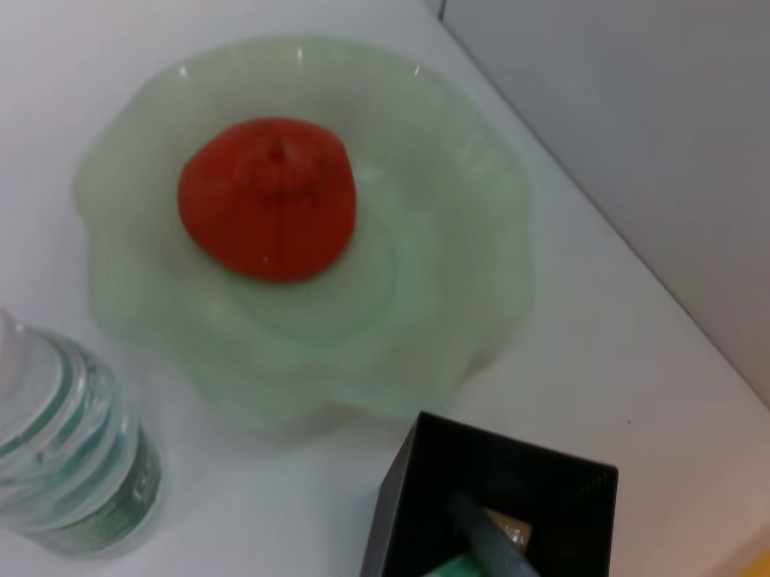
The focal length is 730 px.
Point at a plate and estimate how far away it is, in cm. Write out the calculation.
Pixel: (458, 241)
Endpoints: (89, 241), (530, 216)
Span in the image = √((530 - 89)² + (241 - 216)²) = 442 px
Real span ≈ 22.3 cm
Depth = focal length · real span / span in the image = 730 · 22.3 / 442 = 36.8 cm
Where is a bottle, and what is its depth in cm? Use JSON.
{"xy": [73, 456], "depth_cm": 22.4}
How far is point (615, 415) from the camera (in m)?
0.381
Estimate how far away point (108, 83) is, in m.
0.433
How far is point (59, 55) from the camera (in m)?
0.437
